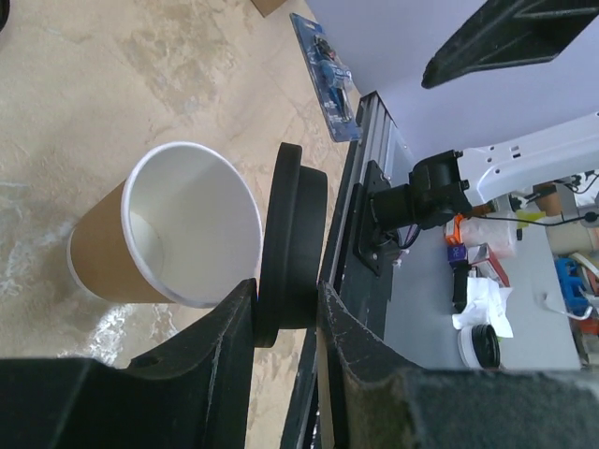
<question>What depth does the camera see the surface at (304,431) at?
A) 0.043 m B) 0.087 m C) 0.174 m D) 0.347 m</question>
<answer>D)</answer>
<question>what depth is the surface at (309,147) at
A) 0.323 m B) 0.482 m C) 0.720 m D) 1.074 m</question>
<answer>B)</answer>
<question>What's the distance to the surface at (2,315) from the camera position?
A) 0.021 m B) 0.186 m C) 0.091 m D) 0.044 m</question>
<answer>B)</answer>
